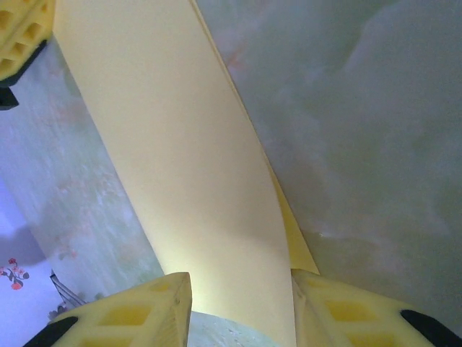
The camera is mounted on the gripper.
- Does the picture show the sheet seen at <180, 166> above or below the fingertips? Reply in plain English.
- In the picture, the sheet seen at <180, 166> is above the fingertips.
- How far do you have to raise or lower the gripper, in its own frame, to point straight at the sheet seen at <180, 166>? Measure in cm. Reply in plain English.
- The sheet seen at <180, 166> is 2.5 cm up.
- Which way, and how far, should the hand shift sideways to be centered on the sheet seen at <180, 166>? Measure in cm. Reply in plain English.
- About 2.4 cm left.
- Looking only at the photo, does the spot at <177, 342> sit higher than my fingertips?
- No.
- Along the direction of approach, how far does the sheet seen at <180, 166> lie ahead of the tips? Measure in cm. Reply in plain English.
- 4.1 cm along the approach axis.
